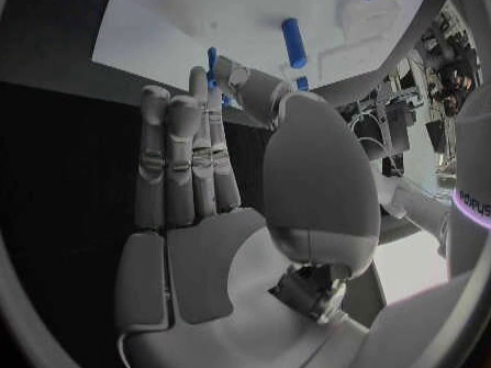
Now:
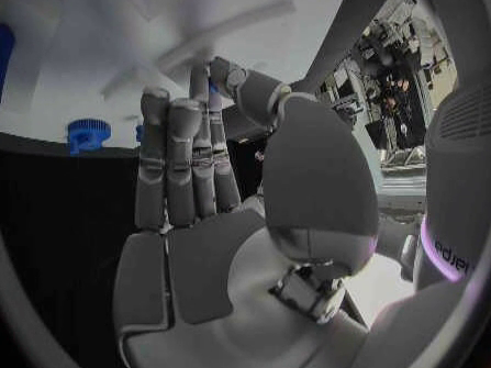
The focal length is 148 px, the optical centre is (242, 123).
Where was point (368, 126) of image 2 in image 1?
[429, 125]
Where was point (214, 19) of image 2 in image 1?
[352, 40]
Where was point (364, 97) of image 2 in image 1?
[426, 91]
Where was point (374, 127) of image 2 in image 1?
[434, 127]
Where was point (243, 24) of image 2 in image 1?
[361, 43]
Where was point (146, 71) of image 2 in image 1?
[311, 57]
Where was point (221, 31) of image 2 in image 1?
[352, 45]
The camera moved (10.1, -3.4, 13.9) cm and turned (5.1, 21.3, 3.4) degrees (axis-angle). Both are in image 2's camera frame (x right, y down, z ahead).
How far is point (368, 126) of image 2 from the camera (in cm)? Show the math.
Match in image 1: (429, 125)
Lens distortion: too large to triangulate
Estimated depth ≈ 218.4 cm
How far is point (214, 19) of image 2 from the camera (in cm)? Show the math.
Match in image 1: (352, 40)
Lens distortion: too large to triangulate
Estimated depth ≈ 8.8 cm
